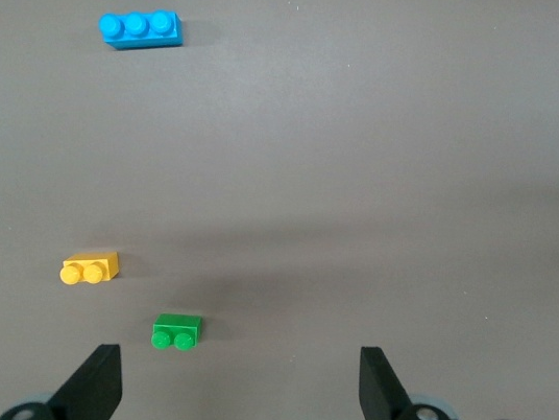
Compute the depth of the surface at (x=357, y=369) in camera coordinates.

Relative to the camera, the surface at (x=357, y=369) sits at a depth of 638 millimetres.

The surface at (x=163, y=418) is it farther from camera than the surface at (x=215, y=86)? Yes or no?

Yes

Taking depth into account, what's the distance between the surface at (x=309, y=195) and the surface at (x=462, y=254)?

The surface at (x=309, y=195) and the surface at (x=462, y=254) are 248 millimetres apart.

Compute the norm of the vector from the surface at (x=163, y=418) to the surface at (x=215, y=86).

The actual distance between the surface at (x=163, y=418) and the surface at (x=215, y=86) is close to 519 millimetres.

In this picture, how far from the camera is the surface at (x=361, y=280)?

The camera sees the surface at (x=361, y=280) at a depth of 613 millimetres.

What distance separates the surface at (x=361, y=280) from the surface at (x=357, y=369)?

The vector from the surface at (x=361, y=280) to the surface at (x=357, y=369) has a length of 145 millimetres.

